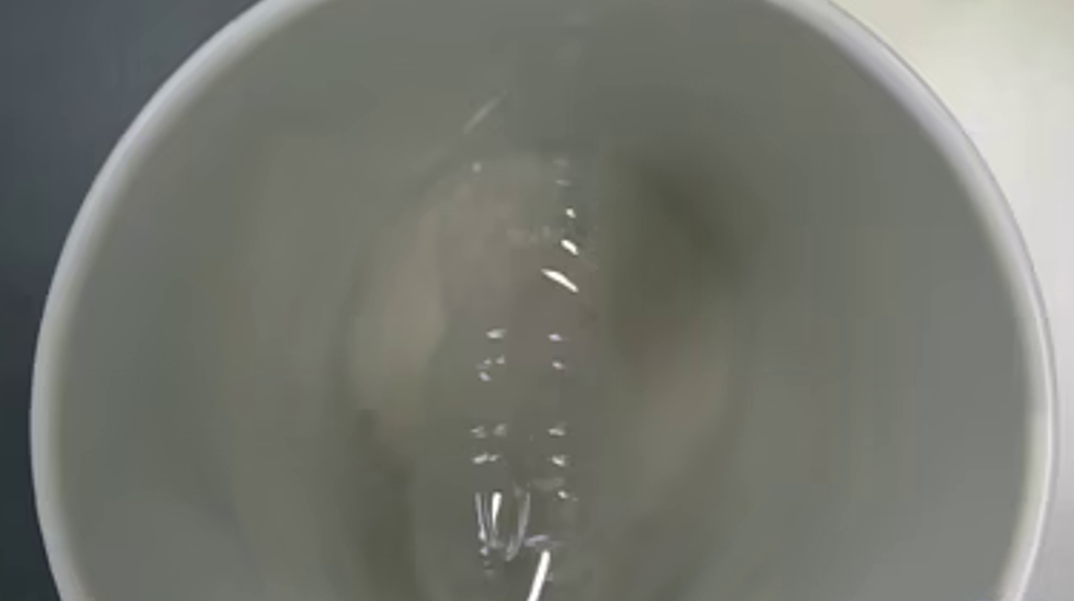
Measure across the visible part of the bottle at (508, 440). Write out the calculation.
Physical span ≈ 7.4 cm
Endpoints: (419, 440), (605, 440)
Apparent span = 605 - 419 = 186 px
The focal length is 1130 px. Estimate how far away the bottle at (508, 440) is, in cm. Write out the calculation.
Depth = focal length * physical span / apparent span = 1130 * 7.4 / 186 = 45.0 cm
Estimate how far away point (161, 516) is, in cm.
26.3
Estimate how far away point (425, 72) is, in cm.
29.0
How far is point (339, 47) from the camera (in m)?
0.244
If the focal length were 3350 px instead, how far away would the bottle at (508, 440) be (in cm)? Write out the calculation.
Depth = focal length * physical span / apparent span = 3350 * 7.4 / 186 = 133.3 cm
